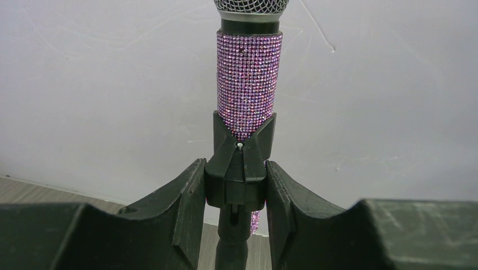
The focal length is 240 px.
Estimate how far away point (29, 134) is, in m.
0.41
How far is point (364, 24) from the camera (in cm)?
27.8
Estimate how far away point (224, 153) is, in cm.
14.0
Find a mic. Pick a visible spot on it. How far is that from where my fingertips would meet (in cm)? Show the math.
Where the fingertips would meet: pixel (234, 165), depth ≈ 14.9 cm
Mic: pixel (249, 35), depth ≈ 13.6 cm
Ahead = object depth - fingertip depth = 13.6 - 14.9 = -1.3 cm
Right of the fingertips ≈ 0.9 cm
Down from the fingertips ≈ -7.5 cm
Distance = √(ahead² + right² + down²) = √((-1.3)² + 0.9² + (-7.5)²) = 7.7 cm
